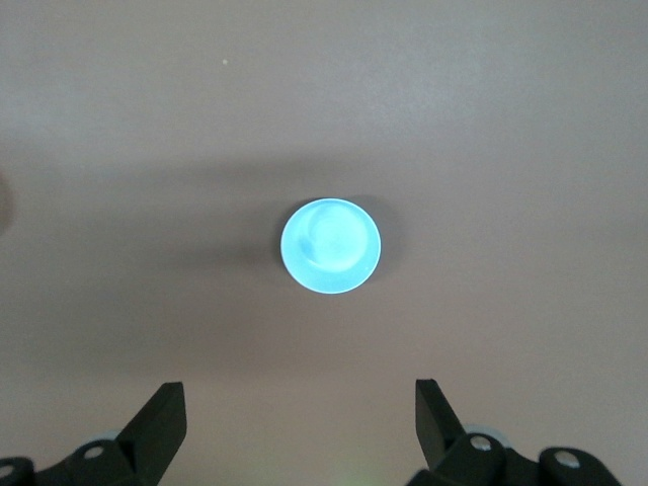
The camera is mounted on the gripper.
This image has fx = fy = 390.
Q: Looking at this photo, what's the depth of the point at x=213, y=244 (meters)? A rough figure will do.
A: 0.52 m
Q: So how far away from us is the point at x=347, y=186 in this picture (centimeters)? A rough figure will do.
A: 49 cm
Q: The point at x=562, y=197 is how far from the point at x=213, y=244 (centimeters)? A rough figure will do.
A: 45 cm
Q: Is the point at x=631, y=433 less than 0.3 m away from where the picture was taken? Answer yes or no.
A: No
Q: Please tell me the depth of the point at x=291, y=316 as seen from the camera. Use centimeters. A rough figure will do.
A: 54 cm
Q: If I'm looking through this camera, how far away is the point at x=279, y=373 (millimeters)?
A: 571 mm
